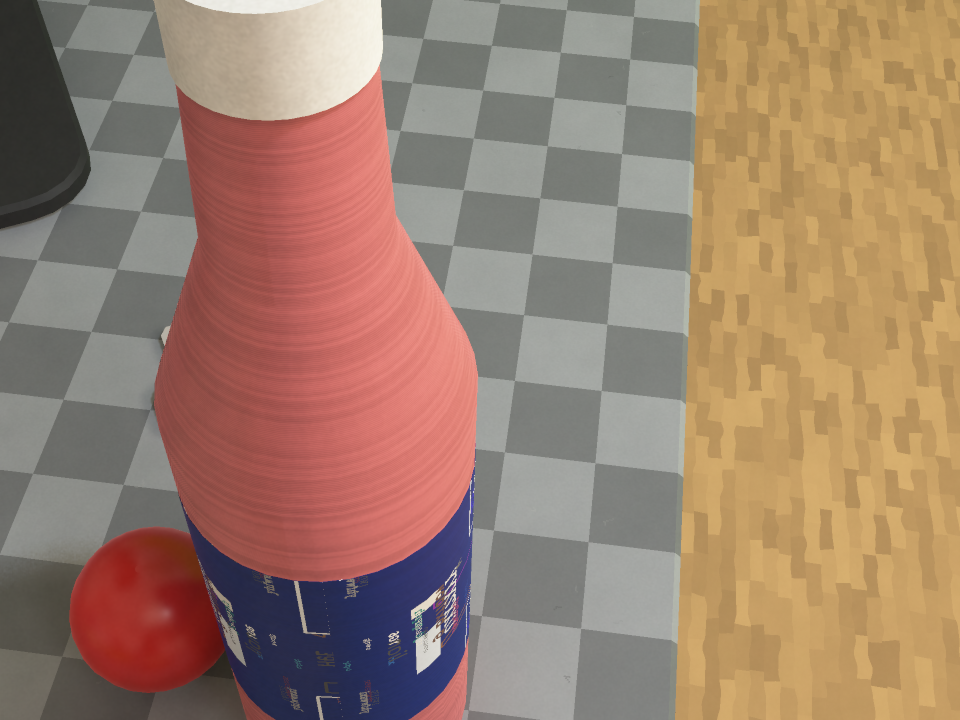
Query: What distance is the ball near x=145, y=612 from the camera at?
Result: Approx. 315 millimeters
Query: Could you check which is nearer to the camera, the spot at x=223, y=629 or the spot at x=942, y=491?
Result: The spot at x=223, y=629
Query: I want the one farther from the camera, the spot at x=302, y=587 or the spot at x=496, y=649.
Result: The spot at x=496, y=649
